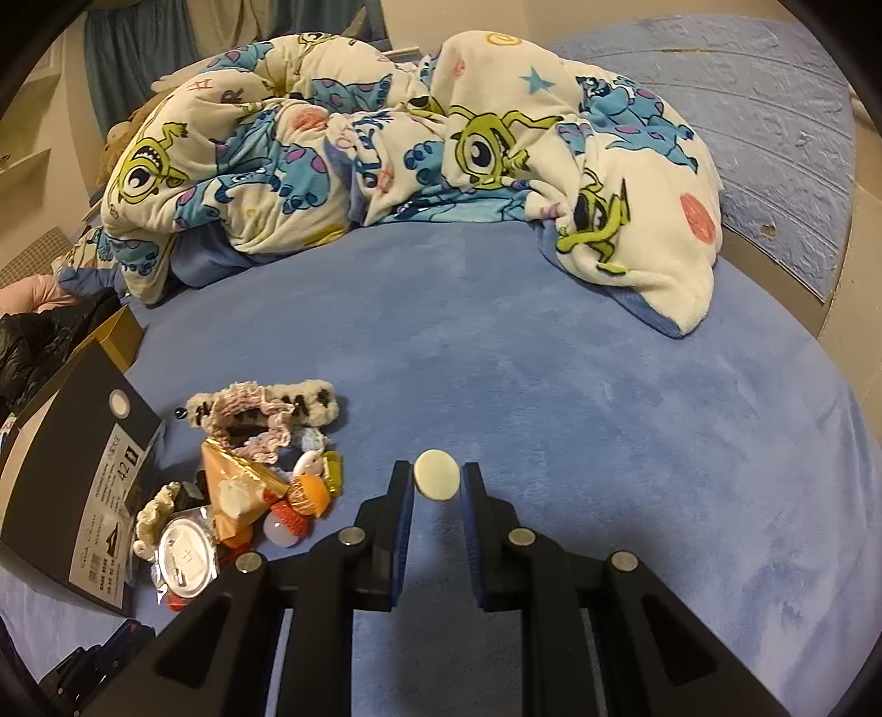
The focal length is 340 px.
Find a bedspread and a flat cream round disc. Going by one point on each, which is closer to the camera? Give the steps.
Bedspread: at (552, 359), depth ≈ 22.1 cm
Flat cream round disc: at (437, 475), depth ≈ 12.4 cm
Compare the depths: 12.4 < 22.1
Closer: flat cream round disc
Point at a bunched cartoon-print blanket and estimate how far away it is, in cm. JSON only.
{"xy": [414, 138], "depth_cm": 48.3}
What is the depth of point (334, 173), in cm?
48.0
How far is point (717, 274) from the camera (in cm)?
24.8
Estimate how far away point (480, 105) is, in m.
0.414
